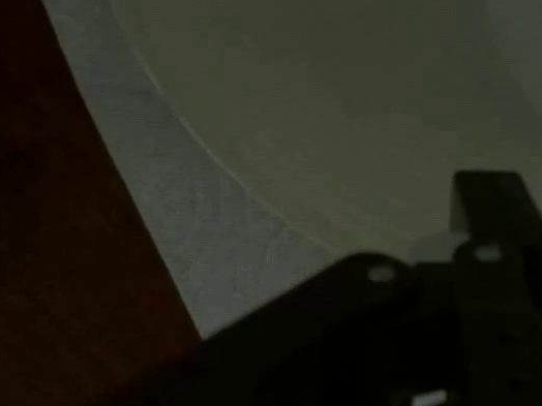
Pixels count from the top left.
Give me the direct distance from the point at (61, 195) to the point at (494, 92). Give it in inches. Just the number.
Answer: 4.7
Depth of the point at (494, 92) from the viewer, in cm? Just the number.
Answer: 18.4
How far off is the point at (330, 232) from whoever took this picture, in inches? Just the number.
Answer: 7.7
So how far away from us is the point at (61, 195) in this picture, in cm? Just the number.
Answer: 21.5
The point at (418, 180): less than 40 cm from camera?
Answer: Yes
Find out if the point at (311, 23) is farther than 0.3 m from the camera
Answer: No
